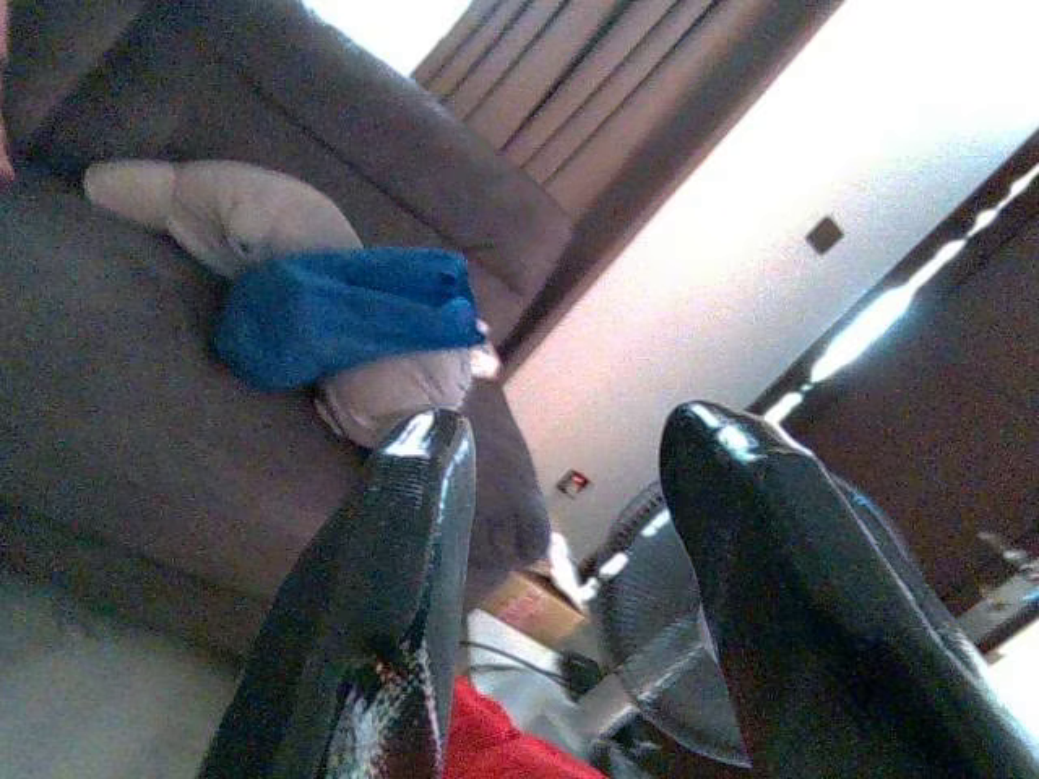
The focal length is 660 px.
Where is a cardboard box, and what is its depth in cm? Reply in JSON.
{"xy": [528, 604], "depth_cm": 111.4}
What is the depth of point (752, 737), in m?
0.071
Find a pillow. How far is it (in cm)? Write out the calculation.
Position in the image: (239, 215)
Opposite edges: (222, 161), (222, 275)
Size in pixels = 275 - 161 = 114 px
True size ~ 17.7 cm
Depth = focal length * true size / size in pixels = 660 * 17.7 / 114 = 102.5 cm
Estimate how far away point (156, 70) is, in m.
1.049
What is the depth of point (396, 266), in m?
0.960
